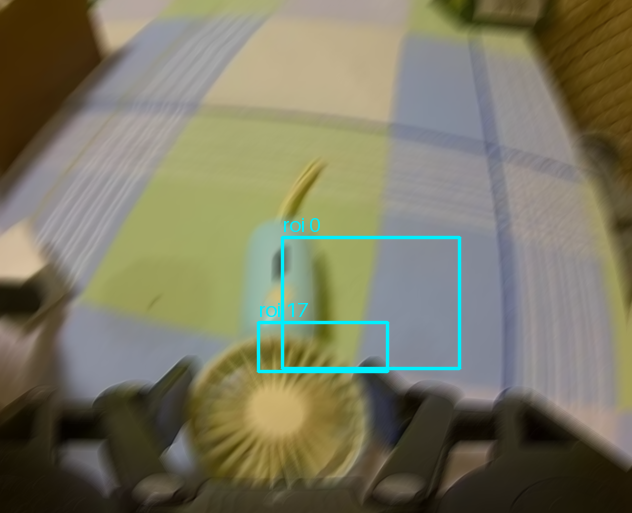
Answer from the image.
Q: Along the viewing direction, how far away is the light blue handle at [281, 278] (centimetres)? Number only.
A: 15.5
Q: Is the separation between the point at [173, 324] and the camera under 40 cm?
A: Yes
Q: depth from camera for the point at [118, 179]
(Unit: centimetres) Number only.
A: 25.5
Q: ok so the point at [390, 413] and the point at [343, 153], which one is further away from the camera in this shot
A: point at [343, 153]
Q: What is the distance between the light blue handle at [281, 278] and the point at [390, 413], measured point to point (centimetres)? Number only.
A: 7.2
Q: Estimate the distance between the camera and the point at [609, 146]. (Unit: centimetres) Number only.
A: 54.4
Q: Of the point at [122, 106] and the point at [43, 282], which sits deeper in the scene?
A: point at [122, 106]
